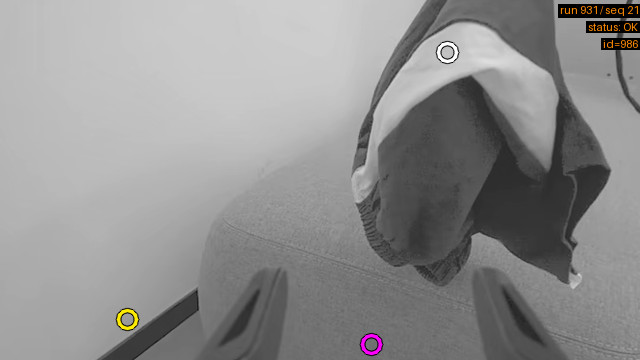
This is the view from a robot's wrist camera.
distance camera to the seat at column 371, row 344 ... 18.2 inches
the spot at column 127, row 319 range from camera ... 32.3 inches
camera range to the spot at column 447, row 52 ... 8.8 inches
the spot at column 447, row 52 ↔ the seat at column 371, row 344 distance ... 13.1 inches
